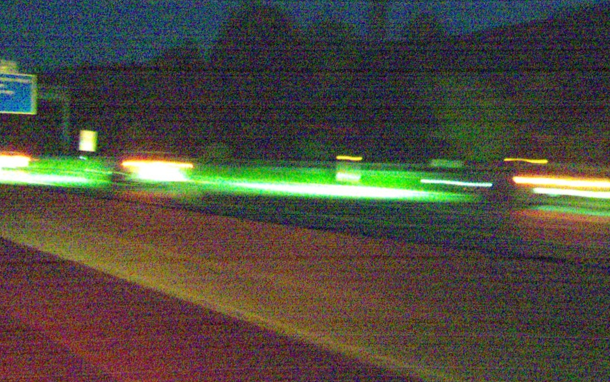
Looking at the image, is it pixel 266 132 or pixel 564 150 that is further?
pixel 266 132

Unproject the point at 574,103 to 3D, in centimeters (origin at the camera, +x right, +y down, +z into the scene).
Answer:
(1320, -409, 2629)

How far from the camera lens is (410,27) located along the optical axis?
37906mm

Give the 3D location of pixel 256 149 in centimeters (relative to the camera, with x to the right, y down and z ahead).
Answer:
(-345, -304, 4301)

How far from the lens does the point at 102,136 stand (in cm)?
6748

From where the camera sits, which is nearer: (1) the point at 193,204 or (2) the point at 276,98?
(1) the point at 193,204

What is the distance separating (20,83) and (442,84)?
53.0 m

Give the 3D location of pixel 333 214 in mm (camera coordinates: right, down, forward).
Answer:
(692, 536, 13677)

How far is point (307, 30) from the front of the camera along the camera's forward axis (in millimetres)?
46781

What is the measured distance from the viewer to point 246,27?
51680mm

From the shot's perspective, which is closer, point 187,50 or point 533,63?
point 533,63

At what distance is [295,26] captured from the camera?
5398cm

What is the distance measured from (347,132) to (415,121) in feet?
18.1

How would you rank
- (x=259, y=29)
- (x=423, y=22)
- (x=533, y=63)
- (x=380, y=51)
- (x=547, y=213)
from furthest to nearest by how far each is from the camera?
(x=259, y=29), (x=380, y=51), (x=423, y=22), (x=533, y=63), (x=547, y=213)

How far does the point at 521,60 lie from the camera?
30.0 meters

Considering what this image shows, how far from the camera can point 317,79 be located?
42.7 metres

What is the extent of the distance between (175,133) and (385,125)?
1002 inches

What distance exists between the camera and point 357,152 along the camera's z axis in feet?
113

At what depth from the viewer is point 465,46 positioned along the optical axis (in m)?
34.5

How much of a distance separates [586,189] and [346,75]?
27252mm

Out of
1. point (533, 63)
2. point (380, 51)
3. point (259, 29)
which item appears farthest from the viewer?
point (259, 29)

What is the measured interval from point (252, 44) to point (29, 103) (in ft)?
101

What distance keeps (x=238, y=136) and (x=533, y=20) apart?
26.2 m
